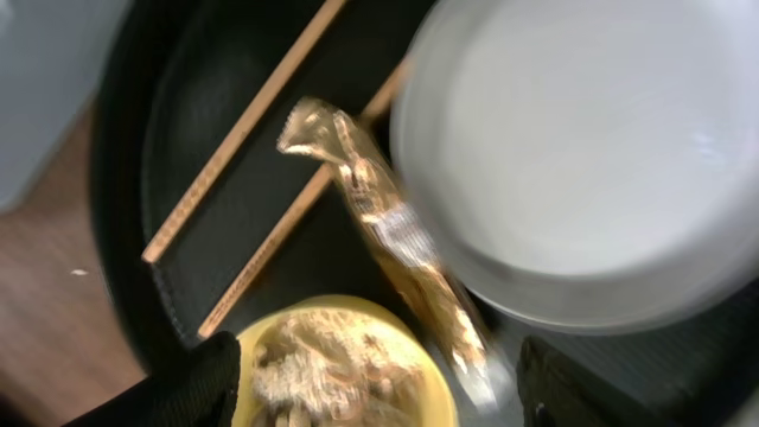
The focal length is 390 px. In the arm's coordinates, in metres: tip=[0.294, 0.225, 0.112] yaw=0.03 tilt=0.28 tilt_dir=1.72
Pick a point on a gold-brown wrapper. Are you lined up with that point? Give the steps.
Gold-brown wrapper: pixel (380, 225)
Going straight down, the gripper lands at: (384, 254)
Gap right in the picture ≈ -0.002 m
Gap up in the picture ≈ 0.015 m
Picture right, in the arm's axes = (cos(yaw), sin(yaw)) = (cos(0.03), sin(0.03)) = (1.000, 0.030)
Picture up, in the arm's axes = (-sin(yaw), cos(yaw)) = (-0.030, 1.000)
Move = gap right × picture right + gap up × picture up = -0.002 × (1.000, 0.030) + 0.015 × (-0.030, 1.000) = (-0.002, 0.015) m
Goal = tip + move = (0.294, 0.225) + (-0.002, 0.015) = (0.292, 0.240) m
Length of the move = √((-0.002)² + 0.015²) = 0.015 m
Lined up (within 0.02 m)? 0.015 < 0.02, so yes
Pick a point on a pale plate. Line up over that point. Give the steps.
Pale plate: pixel (582, 154)
Going straight down, the gripper lands at: (384, 254)
Gap right in the picture ≈ 0.102 m
Gap up in the picture ≈ 0.049 m
Picture right, in the arm's axes = (cos(yaw), sin(yaw)) = (cos(0.03), sin(0.03)) = (1.000, 0.030)
Picture up, in the arm's axes = (-sin(yaw), cos(yaw)) = (-0.030, 1.000)
Move = gap right × picture right + gap up × picture up = 0.102 × (1.000, 0.030) + 0.049 × (-0.030, 1.000) = (0.101, 0.052) m
Goal = tip + move = (0.294, 0.225) + (0.101, 0.052) = (0.395, 0.277) m
Length of the move = √(0.101² + 0.052²) = 0.114 m
Lined up before the move (within 0.02 m)? 0.114 ≥ 0.02, so no
